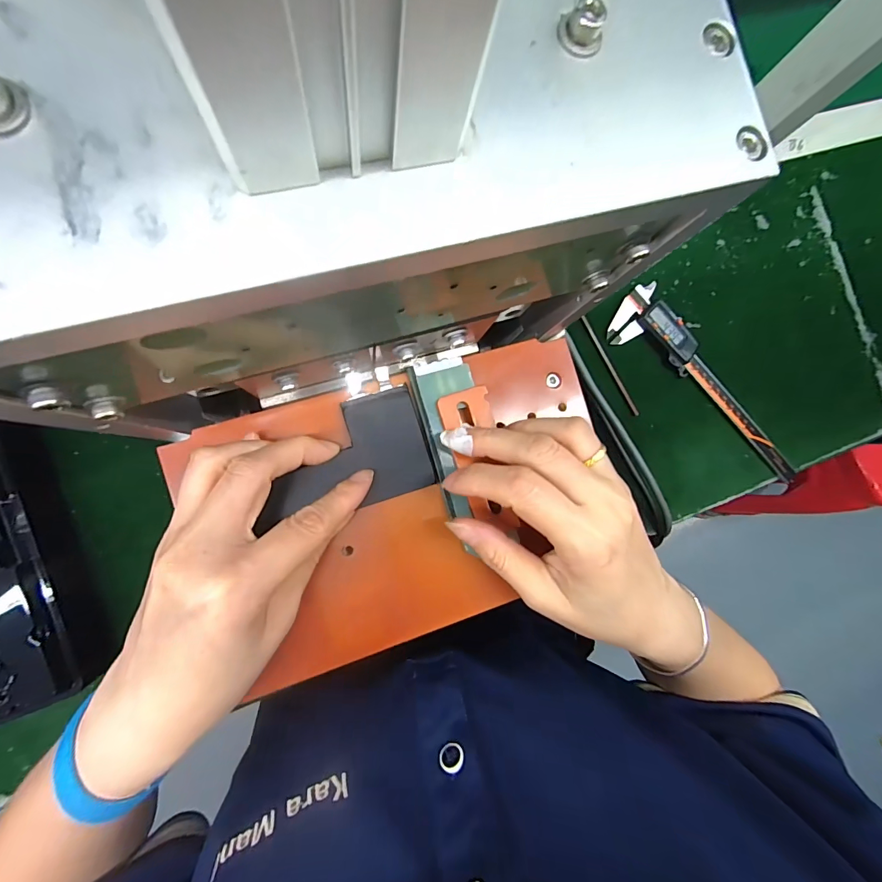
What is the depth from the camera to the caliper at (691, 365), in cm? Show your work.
Opposite edges: (638, 284), (786, 483)
Actual size across the view ≈ 22.9 cm
Size in pixels = √((786 - 638)² + (483 - 284)²) = 248 px
Focal length ≈ 410 px
Distance from the camera = focal length · actual size / size in pixels = 410 · 22.9 / 248 = 37.9 cm
